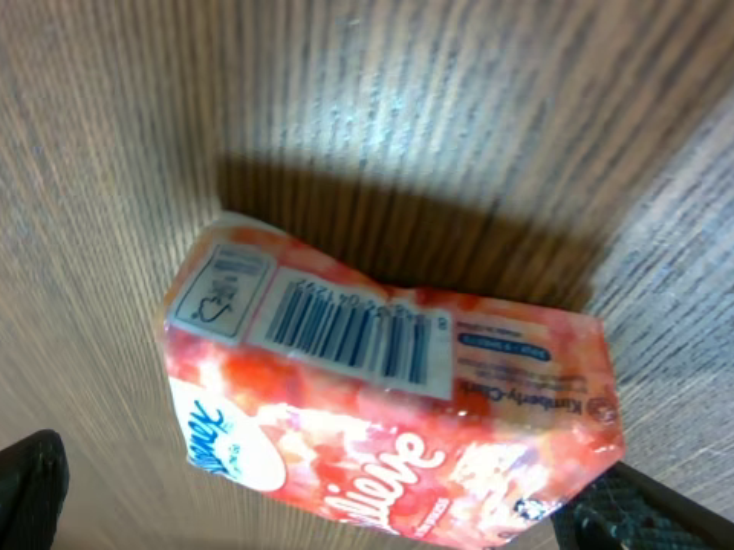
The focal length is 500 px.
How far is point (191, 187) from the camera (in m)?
0.096
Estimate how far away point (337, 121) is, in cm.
7.6
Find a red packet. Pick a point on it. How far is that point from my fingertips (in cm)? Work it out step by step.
Where the fingertips would meet: pixel (304, 455), depth ≈ 9.5 cm
Red packet: pixel (407, 407), depth ≈ 7.1 cm
Ahead = object depth - fingertip depth = 7.1 - 9.5 = -2.4 cm
Right of the fingertips ≈ 1.5 cm
Down from the fingertips ≈ -1.6 cm
Distance = sqrt(ahead^2 + right^2 + down^2) = sqrt((-2.4)^2 + 1.5^2 + (-1.6)^2) = 3.3 cm
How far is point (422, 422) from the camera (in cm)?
7.1
